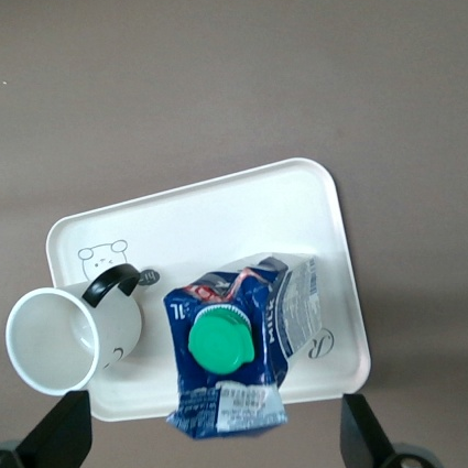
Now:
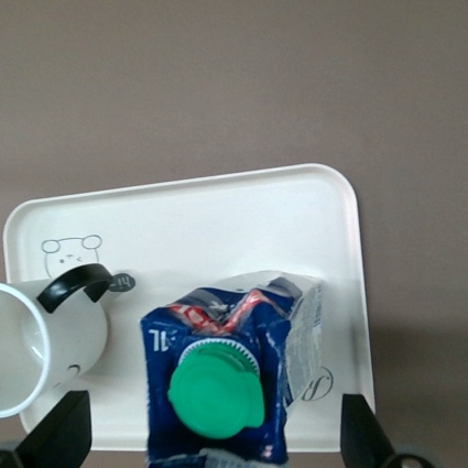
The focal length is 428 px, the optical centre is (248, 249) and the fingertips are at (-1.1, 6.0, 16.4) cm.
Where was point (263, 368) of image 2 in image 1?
[252, 322]
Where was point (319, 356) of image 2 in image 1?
[319, 319]
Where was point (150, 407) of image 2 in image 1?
[177, 358]
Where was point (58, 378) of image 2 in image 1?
[107, 360]
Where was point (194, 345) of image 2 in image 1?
[202, 311]
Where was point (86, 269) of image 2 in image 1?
[117, 269]
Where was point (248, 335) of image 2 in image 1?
[239, 300]
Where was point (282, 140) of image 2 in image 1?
[267, 140]
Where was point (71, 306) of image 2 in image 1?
[109, 301]
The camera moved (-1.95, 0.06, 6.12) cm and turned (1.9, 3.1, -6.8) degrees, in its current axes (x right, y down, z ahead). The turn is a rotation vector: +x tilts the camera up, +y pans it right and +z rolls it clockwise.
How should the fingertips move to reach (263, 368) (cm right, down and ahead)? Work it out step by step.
Same point in image 1: (252, 322)
Lens distortion: small
Corrected for the turn = (252, 322) rotated by (-1.9, -3.1, 6.8) degrees = (219, 335)
Shift in x = 219 − 263 = -44 px
Pixels from centre = 219 − 248 = -29 px
Depth = (focal length × move right − pixels from centre × move ahead) / shift = (428 × (-1.95) − (-29) × 6.12) / (-44) = (-834.6 − (-177.48)) / (-44) = -657.12 / (-44) = 14.9 cm
Right of the camera = (x − centre x) × depth / focal length = (263 − 248) × 14.9 / 428 = 0.5 cm
Down from the camera = (y − centre y) × depth / focal length = (368 − 249) × 14.9 / 428 = 4.1 cm
Offset = (right, down, depth) − fingertips = (0.5, 4.1, 14.9) − (-1.1, 6.0, 16.4) = (1.6, -1.9, -1.5) cm
Between the fingers? no
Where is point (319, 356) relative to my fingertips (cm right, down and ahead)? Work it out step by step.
Same point in image 1: (319, 319)
Lens distortion: small
Corrected for the turn = (319, 319) rotated by (-1.9, -3.1, 6.8) degrees = (286, 340)
Shift in x = 286 − 319 = -33 px
Pixels from centre = 286 − 248 = 38 px
Depth = (focal length × move right − pixels from centre × move ahead) / shift = (428 × (-1.95) − 38 × 6.12) / (-33) = (-834.6 − 232.56) / (-33) = -1067.16 / (-33) = 32.3 cm
Right of the camera = (x − centre x) × depth / focal length = (319 − 248) × 32.3 / 428 = 5.4 cm
Down from the camera = (y − centre y) × depth / focal length = (356 − 249) × 32.3 / 428 = 8.1 cm
Offset = (right, down, depth) − fingertips = (5.4, 8.1, 32.3) − (-1.1, 6.0, 16.4) = (6.5, 2.1, 15.9) cm
Between the fingers? no
